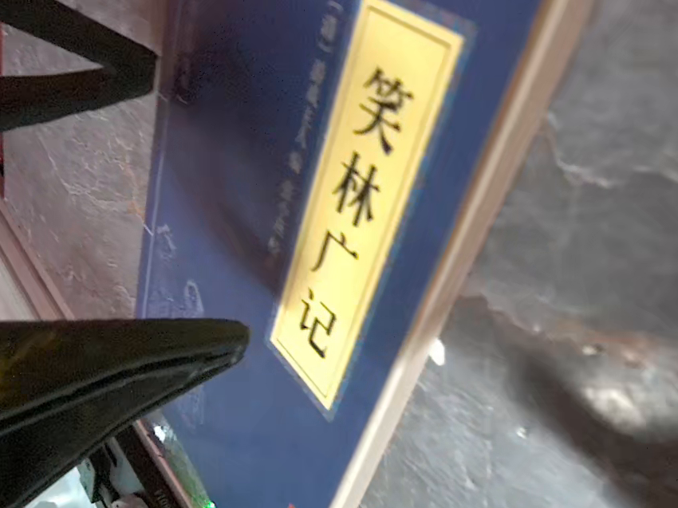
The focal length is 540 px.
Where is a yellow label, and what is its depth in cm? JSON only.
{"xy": [403, 49], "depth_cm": 11.3}
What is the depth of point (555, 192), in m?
0.11
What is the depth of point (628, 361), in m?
0.10
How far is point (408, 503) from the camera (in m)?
0.15
